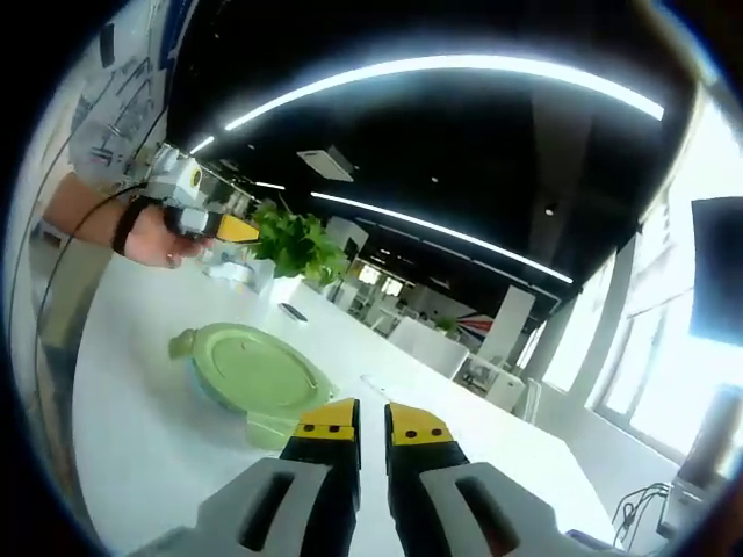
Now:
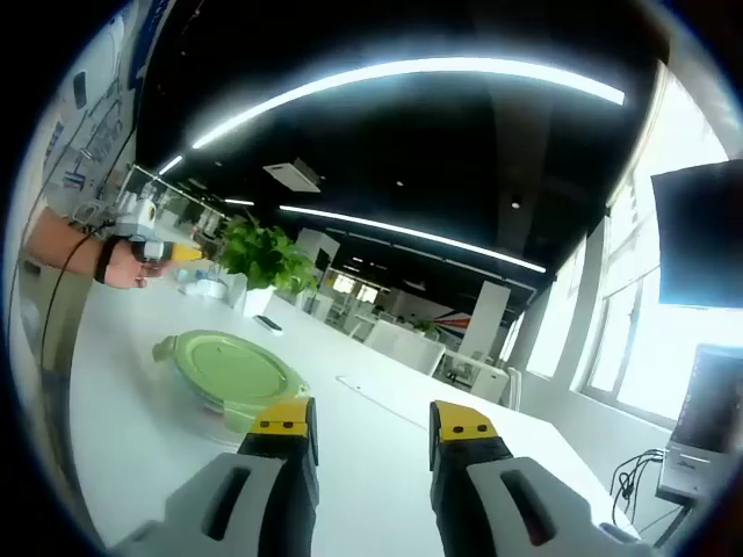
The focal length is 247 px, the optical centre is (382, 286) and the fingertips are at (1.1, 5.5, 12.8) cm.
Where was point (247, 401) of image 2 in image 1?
[270, 411]
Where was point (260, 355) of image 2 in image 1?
[288, 355]
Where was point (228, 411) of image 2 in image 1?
[249, 422]
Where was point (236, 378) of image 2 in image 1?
[259, 382]
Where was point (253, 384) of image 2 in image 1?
[278, 390]
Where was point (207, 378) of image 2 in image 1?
[227, 381]
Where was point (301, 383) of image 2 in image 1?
[330, 389]
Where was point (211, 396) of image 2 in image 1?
[231, 403]
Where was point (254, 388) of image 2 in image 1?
[279, 394]
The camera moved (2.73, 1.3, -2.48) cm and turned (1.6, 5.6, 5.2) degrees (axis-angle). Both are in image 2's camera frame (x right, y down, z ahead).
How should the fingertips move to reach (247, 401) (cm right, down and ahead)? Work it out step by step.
In image 1: (270, 411)
Lens distortion: significant, but it mostly cancels in the depth
With the camera's turn undone = (270, 411) rotated by (-1.6, -5.6, -5.2) degrees = (251, 438)
Shift in y = 438 − 401 = 37 px
Pixels from centre = 438 − 286 = 152 px
Depth = (focal length × move down − pixels from centre × move ahead) ÷ shift = (247 × 1.3 − 152 × (-2.48)) ÷ 37 = (321.1 − (-376.96)) ÷ 37 = 698.06 ÷ 37 = 18.9 cm
Right of the camera ≈ -12.8 cm
Down from the camera ≈ 10.9 cm
From the fingertips = (right, down, depth) − fingertips = (-12.8, 10.9, 18.9) − (1.1, 5.5, 12.8) = (-13.9, 5.4, 6.1) cm
Is that point where the fingertips would close? no
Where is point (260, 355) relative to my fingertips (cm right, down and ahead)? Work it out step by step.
In image 1: (288, 355)
Lens distortion: too large to triangulate
Estimated depth ≈ 31.1 cm
Right of the camera ≈ -17.4 cm
Down from the camera ≈ 9.8 cm
From the fingertips = (right, down, depth) − fingertips = (-17.4, 9.8, 31.1) − (1.1, 5.5, 12.8) = (-18.5, 4.3, 18.3) cm
Is that point where the fingertips would close? no
